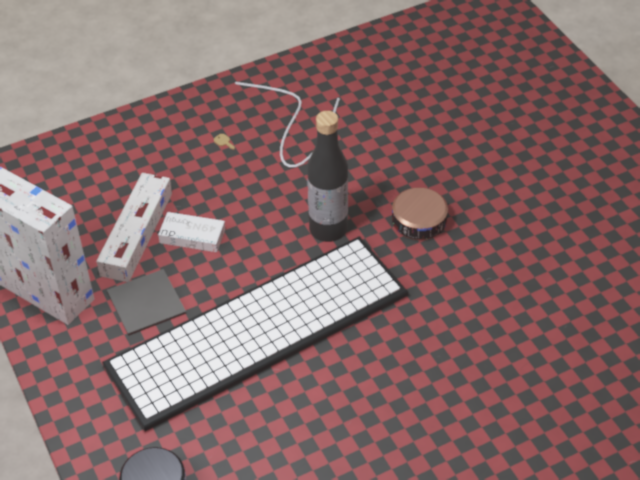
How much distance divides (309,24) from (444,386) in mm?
1986

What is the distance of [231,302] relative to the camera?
1.804m

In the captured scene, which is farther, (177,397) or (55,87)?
(55,87)

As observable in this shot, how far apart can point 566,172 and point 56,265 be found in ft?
2.699

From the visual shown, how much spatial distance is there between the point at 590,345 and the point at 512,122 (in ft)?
1.526

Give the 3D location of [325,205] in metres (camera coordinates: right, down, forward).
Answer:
(0.008, -0.051, 1.839)

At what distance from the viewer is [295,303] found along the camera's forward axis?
5.909ft

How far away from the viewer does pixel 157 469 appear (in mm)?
1601

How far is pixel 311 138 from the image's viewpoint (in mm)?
2051

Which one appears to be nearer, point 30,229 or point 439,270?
point 30,229

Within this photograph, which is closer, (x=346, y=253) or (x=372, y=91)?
(x=346, y=253)

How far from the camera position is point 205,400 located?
1709 millimetres

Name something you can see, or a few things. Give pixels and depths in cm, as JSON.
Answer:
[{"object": "bottle", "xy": [327, 182], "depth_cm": 180.2}, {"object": "box", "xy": [134, 227], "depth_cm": 187.6}]

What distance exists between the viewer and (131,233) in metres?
1.868

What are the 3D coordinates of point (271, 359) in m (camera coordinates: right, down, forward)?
(-0.068, 0.168, 1.739)

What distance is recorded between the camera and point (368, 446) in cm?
166.1

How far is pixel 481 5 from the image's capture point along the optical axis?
227.5cm

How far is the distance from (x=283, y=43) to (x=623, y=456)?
2069mm
